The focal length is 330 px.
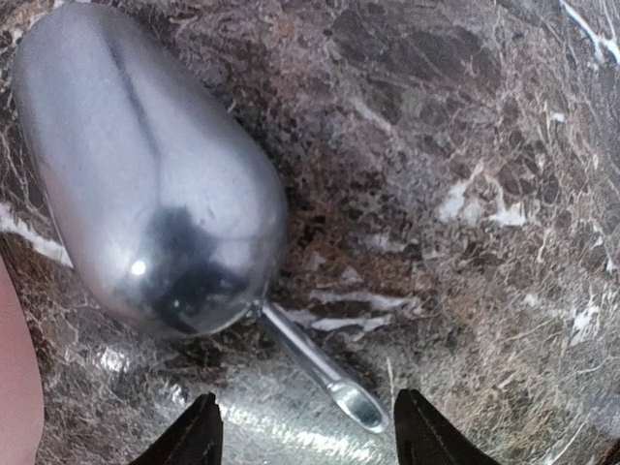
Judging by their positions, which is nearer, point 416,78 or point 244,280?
point 244,280

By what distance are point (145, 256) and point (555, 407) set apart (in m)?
0.22

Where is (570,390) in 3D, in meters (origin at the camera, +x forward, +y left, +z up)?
(0.137, -0.160, -0.094)

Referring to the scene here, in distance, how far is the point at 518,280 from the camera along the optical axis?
11.7 centimetres

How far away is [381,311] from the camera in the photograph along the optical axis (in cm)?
10.9

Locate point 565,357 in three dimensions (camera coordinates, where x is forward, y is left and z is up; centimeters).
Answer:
(13.1, -14.2, -6.7)

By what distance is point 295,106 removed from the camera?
9.6 cm

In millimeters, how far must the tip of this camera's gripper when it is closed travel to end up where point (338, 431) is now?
33

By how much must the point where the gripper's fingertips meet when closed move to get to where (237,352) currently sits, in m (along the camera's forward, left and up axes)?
(0.011, 0.023, 0.015)

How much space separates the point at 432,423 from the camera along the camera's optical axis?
0.220 ft

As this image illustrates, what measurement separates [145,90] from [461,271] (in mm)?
115

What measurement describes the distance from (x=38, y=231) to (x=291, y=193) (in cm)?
8.7

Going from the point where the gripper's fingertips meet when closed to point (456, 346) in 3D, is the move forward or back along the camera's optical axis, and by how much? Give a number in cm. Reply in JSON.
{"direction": "forward", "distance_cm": 2.4}

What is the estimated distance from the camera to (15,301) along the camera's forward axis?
88 mm

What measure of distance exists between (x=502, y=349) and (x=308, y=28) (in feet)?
0.48

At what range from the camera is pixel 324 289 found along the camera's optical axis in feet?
0.34

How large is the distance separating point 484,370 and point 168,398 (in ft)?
0.42

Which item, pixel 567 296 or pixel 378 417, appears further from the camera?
pixel 567 296

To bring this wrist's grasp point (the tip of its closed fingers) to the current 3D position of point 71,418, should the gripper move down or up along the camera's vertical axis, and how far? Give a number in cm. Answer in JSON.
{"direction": "down", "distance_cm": 2.1}

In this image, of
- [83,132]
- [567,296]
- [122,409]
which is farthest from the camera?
[567,296]

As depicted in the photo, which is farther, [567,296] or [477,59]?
[567,296]

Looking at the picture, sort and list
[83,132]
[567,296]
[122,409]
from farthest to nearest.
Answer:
[567,296] > [122,409] > [83,132]

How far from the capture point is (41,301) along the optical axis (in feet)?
0.30

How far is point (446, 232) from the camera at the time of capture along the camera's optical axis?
0.358ft

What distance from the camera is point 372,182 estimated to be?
103 mm

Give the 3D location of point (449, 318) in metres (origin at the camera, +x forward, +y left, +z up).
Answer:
(0.114, -0.056, -0.032)

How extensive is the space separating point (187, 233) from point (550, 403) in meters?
0.20
